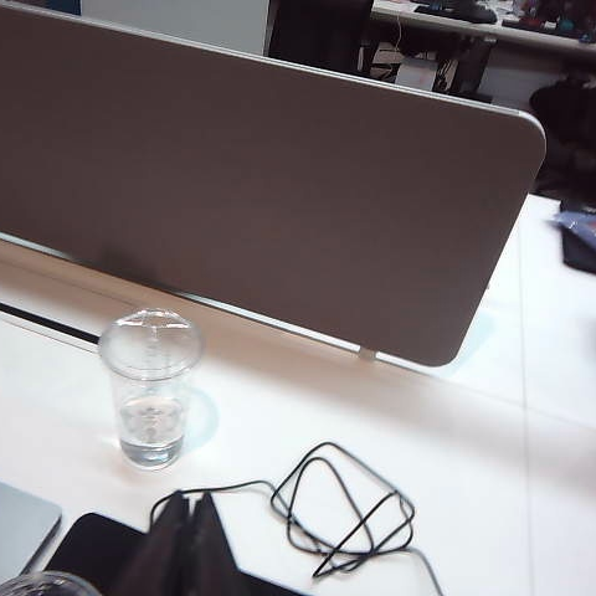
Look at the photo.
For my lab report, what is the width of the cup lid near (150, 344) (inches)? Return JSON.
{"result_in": 3.6}
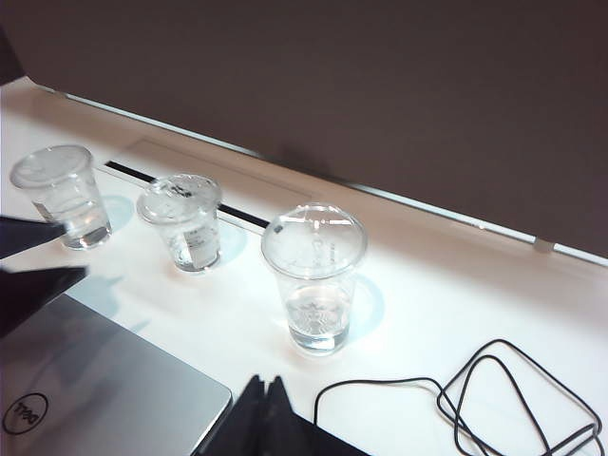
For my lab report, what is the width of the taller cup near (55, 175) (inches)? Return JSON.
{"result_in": 3.1}
